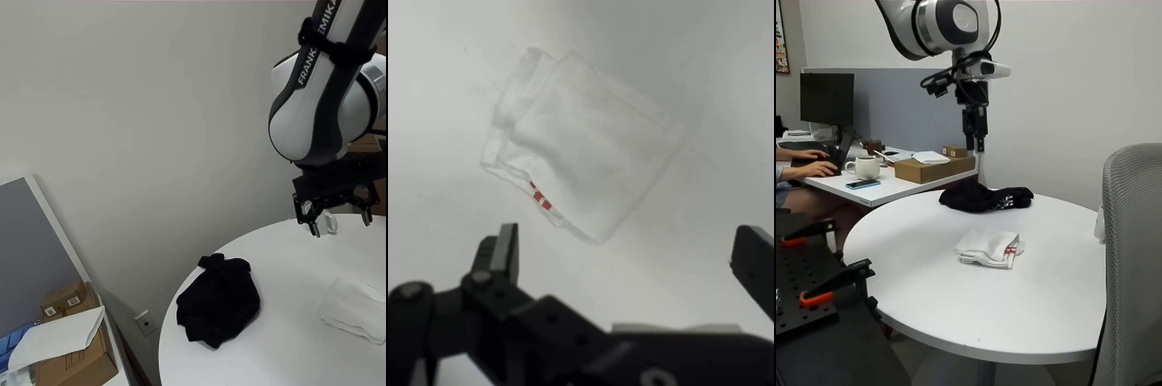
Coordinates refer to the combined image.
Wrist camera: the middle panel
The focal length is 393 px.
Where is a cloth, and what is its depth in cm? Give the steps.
Location: (599, 144)
Edges: (501, 94), (647, 193)
Size in pixels = √((647 − 501)² + (193 − 94)²) = 176 px
Real size ≈ 18.8 cm
Depth = focal length × real size / size in pixels = 393 × 18.8 / 176 = 42.0 cm
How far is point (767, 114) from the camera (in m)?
0.384
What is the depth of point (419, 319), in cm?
9.7
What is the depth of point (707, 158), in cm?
40.8
